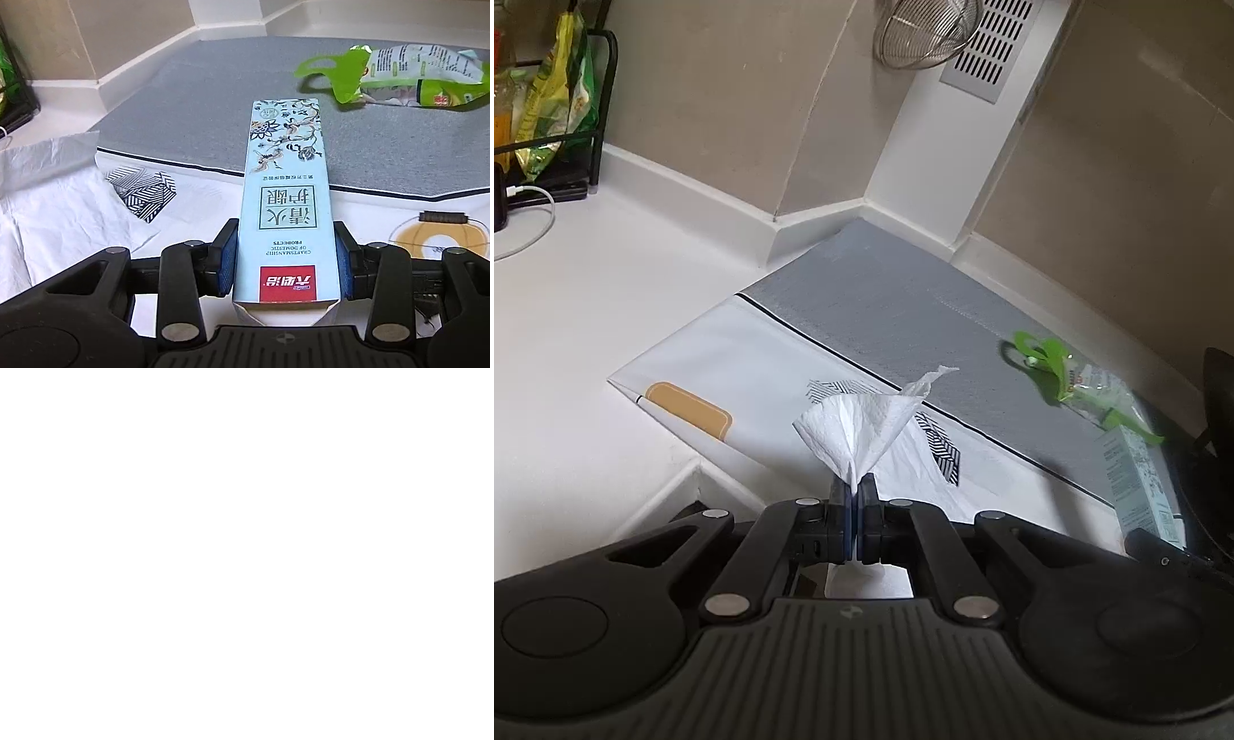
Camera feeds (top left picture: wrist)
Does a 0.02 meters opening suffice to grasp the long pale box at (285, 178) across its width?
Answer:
No
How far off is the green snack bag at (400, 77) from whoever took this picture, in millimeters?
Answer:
332 millimeters
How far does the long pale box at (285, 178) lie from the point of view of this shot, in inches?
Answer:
5.8 inches
